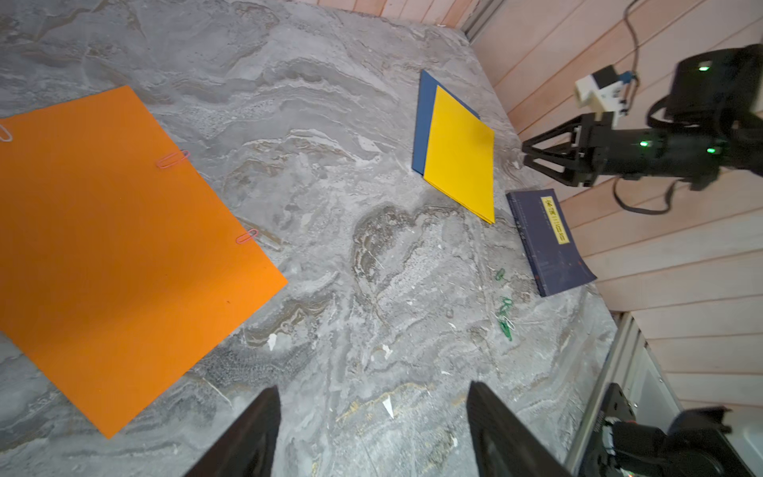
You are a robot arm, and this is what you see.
L/R of the blue sheet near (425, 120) w.r.t. gripper ... right
vertical aim offset for the blue sheet, gripper frame ... up: 5.9 cm
the blue sheet approach depth from the jaw tips ... 41.0 cm
